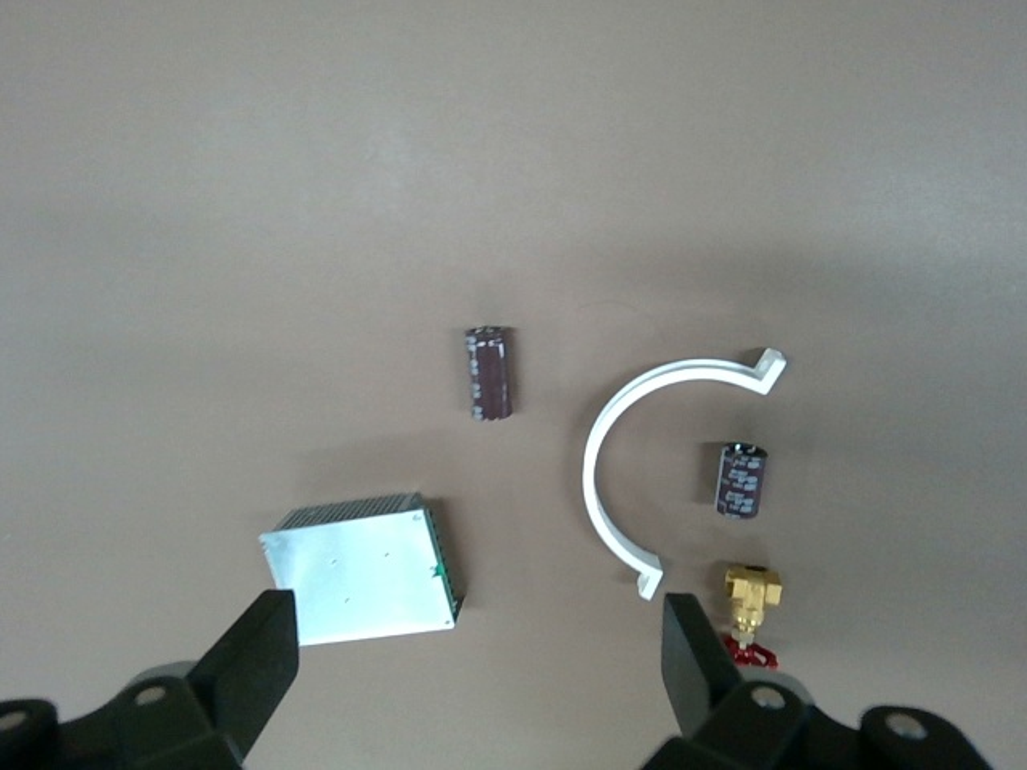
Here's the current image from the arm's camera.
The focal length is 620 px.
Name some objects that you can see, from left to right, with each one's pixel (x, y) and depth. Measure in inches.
silver metal box: [369, 568], 18.1 in
black cylindrical capacitor: [487, 347], 16.6 in
black cylindrical capacitor: [742, 472], 16.5 in
brass valve: [750, 591], 17.6 in
white curved plastic part: [761, 379], 16.0 in

